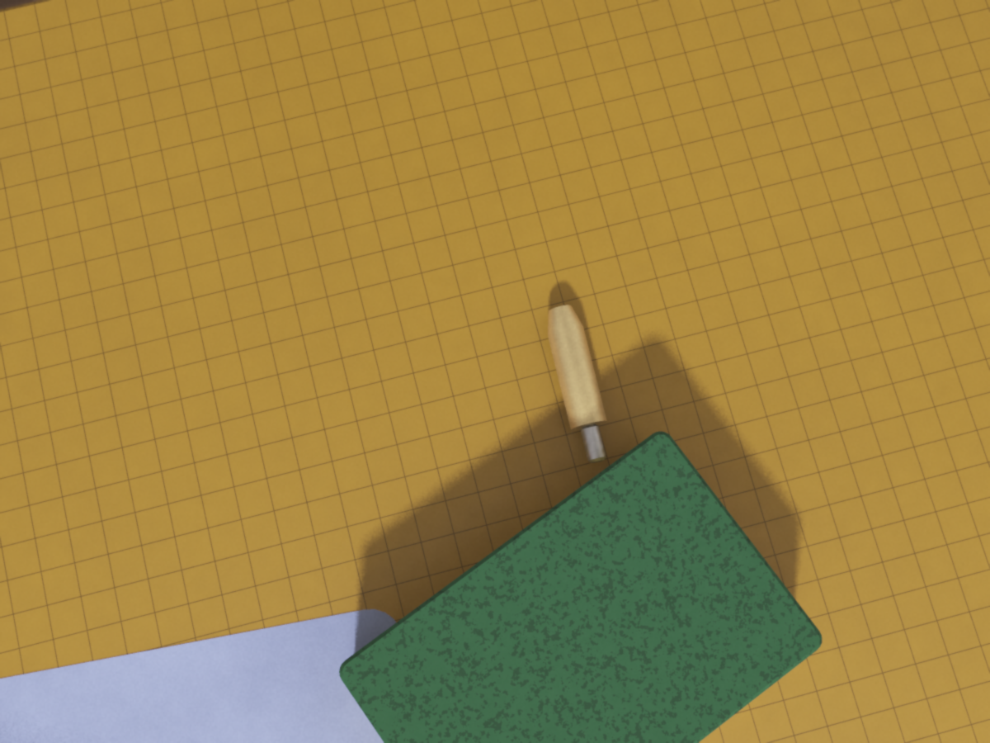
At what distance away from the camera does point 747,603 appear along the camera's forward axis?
0.298 m

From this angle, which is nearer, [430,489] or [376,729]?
[376,729]

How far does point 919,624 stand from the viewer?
1.074 feet

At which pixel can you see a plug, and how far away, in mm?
(577,379), 330 mm

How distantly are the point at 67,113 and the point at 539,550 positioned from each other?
20.6 centimetres

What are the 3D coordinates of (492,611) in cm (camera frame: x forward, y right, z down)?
(29.7, -0.1, 6.4)

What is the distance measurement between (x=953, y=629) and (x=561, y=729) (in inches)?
4.85

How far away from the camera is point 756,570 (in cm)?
30.0

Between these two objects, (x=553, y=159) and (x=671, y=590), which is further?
(x=553, y=159)

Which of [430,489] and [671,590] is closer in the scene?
[671,590]

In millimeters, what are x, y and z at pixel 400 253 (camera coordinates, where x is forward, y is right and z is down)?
(349, -29, -37)

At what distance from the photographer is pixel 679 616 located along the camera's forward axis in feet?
0.975

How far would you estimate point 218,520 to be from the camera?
333 mm

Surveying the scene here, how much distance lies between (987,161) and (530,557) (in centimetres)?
19.5

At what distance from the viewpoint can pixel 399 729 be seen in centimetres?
29.2

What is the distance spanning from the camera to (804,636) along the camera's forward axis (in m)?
0.296

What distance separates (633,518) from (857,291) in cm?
10.9

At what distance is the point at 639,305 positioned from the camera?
1.136ft
